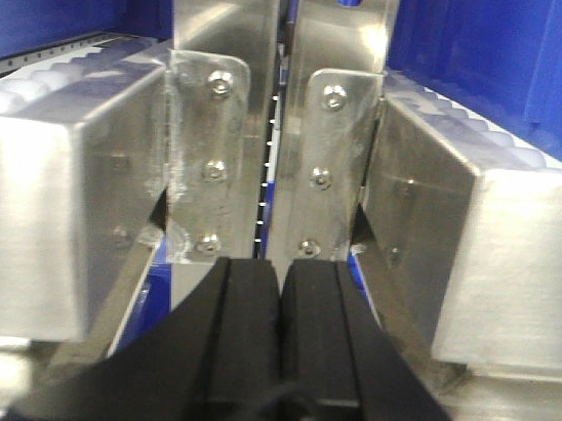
### If I'm looking through this camera, how far away is the surface at (184, 1)? Tell me briefly.
It's 23cm away.

### If I'm looking through this camera, how far away is the surface at (349, 276)? Tell me briefly.
It's 10cm away.

### If I'm looking through this camera, how far away is the surface at (237, 19)? Tell me briefly.
It's 23cm away.

### If I'm looking through this camera, how far away is the surface at (342, 85)? Tell me briefly.
It's 25cm away.

### If I'm looking through this camera, how far away is the surface at (330, 418)? Tell me briefly.
It's 7cm away.

### If I'm looking through this camera, how far away is the surface at (204, 139)? Tell me briefly.
It's 25cm away.

